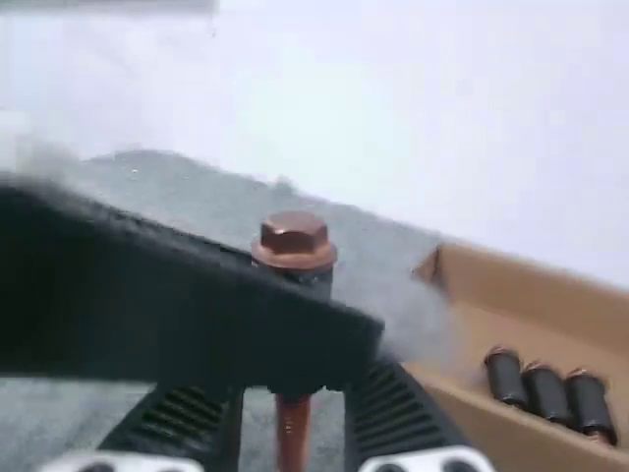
If I'm looking through this camera, how far away is the point at <506, 46> (mm)? A rough figure will do. Number only. 395
If I'm looking through this camera, how far away is the point at <535, 227> (mm)? A rough figure will do. Number only. 424
If I'm looking through this camera, how far away is the point at <89, 87> (mm)? A rough figure will do. Number only. 693
If I'm looking through this camera, how far away is the point at <115, 141> (mm)? A rough figure will do. Number only. 698
If I'm looking through this camera, how far away is the point at <88, 40> (mm)? A rough figure will do. Number only. 664
